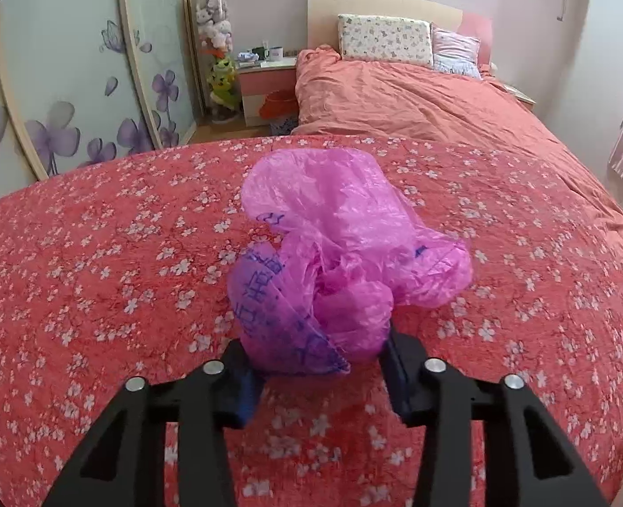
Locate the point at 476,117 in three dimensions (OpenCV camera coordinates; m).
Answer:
(0.740, -0.613, 0.961)

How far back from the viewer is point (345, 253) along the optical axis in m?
0.102

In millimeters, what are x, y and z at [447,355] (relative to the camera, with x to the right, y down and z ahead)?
(70, 53, 122)

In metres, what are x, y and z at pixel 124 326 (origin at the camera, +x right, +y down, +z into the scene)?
(-0.112, 0.044, 0.131)

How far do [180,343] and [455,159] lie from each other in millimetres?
281

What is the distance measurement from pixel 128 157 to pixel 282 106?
5.163ft

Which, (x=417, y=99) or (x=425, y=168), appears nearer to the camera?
(x=425, y=168)

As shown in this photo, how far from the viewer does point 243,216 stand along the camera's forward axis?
0.185 m

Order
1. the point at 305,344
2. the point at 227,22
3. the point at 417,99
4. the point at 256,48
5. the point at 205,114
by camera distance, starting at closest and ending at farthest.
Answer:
the point at 305,344, the point at 417,99, the point at 227,22, the point at 256,48, the point at 205,114

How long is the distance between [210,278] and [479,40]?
8.205 ft

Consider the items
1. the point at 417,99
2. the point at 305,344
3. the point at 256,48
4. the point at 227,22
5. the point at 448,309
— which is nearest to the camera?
the point at 305,344

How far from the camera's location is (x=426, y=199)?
198 millimetres

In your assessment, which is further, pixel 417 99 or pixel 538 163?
pixel 417 99

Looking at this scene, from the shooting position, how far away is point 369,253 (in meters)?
0.104

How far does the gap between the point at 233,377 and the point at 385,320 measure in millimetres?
54

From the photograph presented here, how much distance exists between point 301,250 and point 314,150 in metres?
0.086

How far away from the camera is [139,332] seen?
0.426ft

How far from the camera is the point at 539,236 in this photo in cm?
17.4

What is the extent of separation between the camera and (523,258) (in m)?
0.160

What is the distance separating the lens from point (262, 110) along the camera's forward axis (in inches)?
63.85

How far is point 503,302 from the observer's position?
0.139 meters

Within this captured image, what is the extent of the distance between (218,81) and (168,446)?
2.157m

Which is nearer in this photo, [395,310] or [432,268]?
[432,268]
